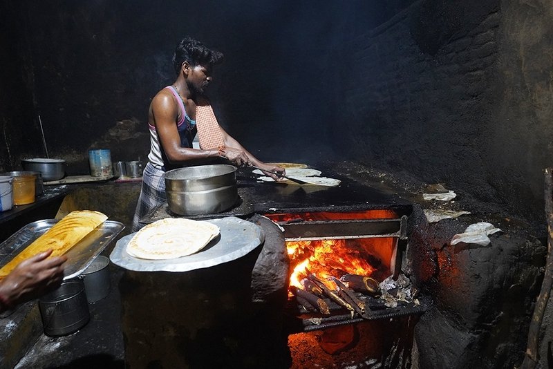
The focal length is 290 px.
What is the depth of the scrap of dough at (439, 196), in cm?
290.4
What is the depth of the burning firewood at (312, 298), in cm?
262.3
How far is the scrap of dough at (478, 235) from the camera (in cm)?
211.9
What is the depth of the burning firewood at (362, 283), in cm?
275.0
